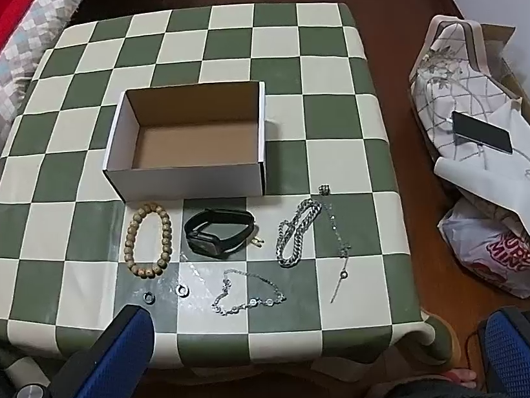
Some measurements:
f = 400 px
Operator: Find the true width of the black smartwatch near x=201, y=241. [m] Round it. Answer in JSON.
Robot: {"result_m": 0.08}
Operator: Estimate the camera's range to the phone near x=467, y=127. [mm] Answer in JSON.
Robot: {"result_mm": 866}
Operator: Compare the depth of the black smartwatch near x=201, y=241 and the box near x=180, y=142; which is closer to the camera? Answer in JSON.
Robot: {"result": "black smartwatch"}
